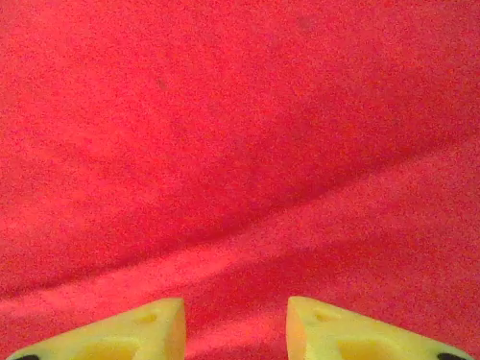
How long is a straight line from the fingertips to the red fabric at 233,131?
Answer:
The red fabric at 233,131 is 7.7cm away.
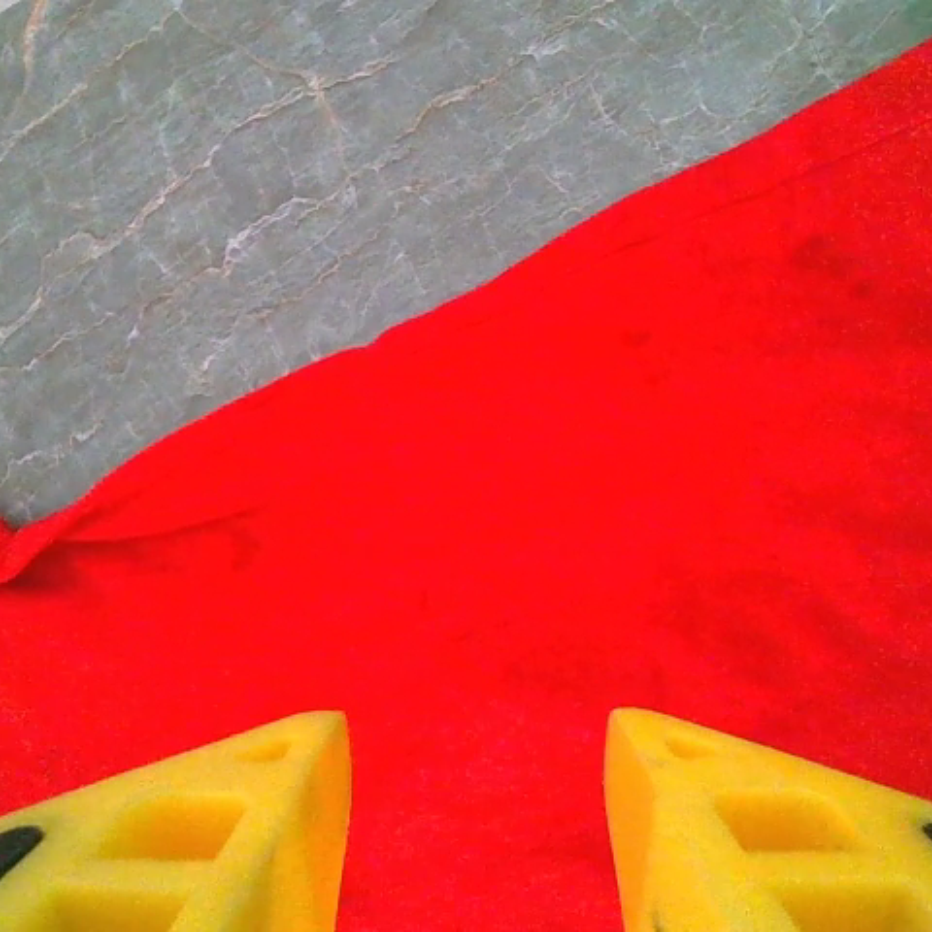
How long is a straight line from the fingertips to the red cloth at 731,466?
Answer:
The red cloth at 731,466 is 13.0cm away.
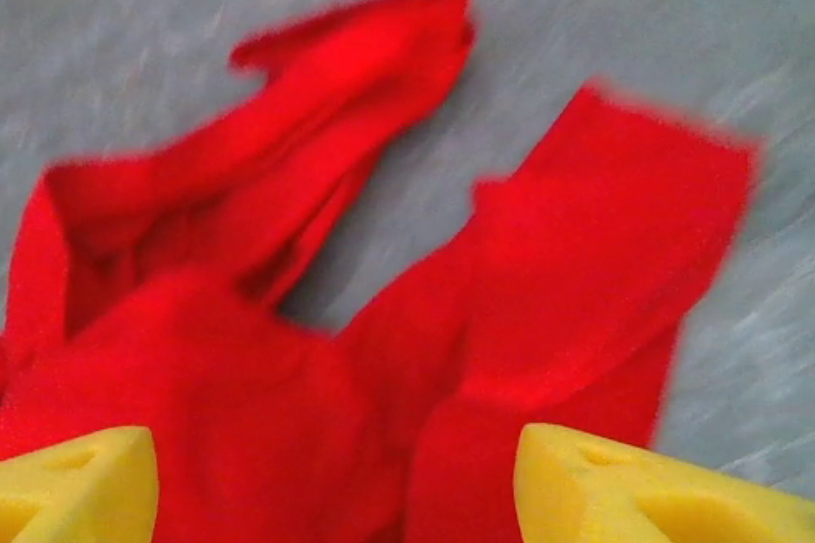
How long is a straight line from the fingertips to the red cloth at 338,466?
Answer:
The red cloth at 338,466 is 12.1cm away.
